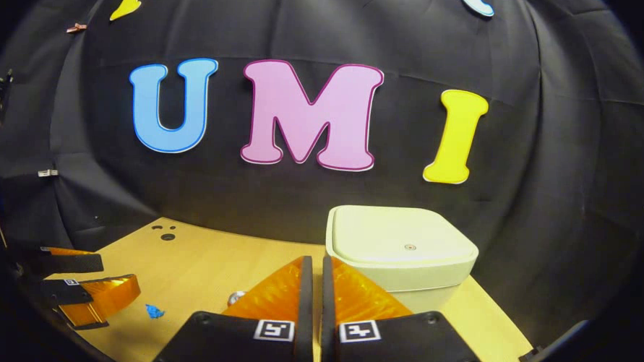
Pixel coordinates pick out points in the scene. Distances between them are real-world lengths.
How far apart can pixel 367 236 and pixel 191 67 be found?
618mm

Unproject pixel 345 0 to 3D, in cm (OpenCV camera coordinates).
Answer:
(6.5, -53.0, 42.8)

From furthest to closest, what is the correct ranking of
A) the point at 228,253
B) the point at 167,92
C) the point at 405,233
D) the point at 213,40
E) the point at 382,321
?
the point at 228,253, the point at 167,92, the point at 213,40, the point at 405,233, the point at 382,321

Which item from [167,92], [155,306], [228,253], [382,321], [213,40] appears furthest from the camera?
[228,253]

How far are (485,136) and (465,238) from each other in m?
0.452

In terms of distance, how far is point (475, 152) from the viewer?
0.573 m

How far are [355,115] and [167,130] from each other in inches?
20.98

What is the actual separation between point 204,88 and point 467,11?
822 millimetres

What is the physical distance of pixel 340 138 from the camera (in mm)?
574

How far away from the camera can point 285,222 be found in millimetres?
716

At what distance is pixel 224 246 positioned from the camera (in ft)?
2.274

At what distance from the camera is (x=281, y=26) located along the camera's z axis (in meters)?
0.458

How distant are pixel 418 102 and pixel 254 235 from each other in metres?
0.697

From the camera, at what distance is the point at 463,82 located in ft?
1.624

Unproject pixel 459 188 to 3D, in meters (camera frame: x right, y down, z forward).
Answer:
(0.418, 0.037, 0.623)

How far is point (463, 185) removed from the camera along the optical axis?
24.31 inches

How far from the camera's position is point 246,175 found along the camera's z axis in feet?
2.072

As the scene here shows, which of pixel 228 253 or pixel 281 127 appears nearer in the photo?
pixel 281 127

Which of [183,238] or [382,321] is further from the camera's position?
[183,238]

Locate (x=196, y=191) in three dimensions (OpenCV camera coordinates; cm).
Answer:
(-40.4, 4.5, 67.4)

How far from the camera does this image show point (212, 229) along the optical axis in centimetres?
78.5

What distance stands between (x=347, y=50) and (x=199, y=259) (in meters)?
0.772

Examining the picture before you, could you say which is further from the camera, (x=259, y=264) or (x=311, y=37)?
(x=259, y=264)
